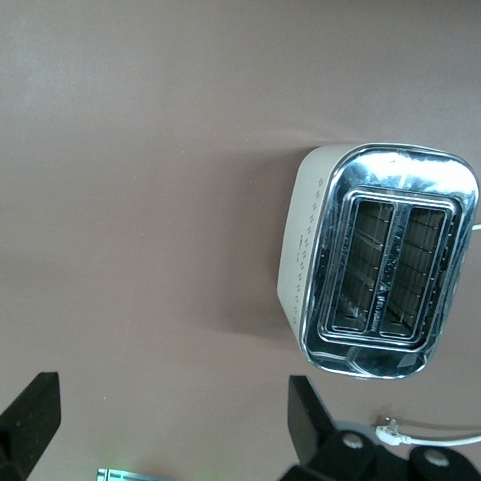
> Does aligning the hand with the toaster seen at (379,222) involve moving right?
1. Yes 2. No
1
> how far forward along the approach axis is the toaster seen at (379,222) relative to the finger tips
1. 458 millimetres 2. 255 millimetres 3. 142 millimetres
2
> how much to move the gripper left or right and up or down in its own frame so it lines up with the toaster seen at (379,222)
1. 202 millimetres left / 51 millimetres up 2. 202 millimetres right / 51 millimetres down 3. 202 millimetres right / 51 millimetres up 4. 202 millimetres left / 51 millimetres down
3
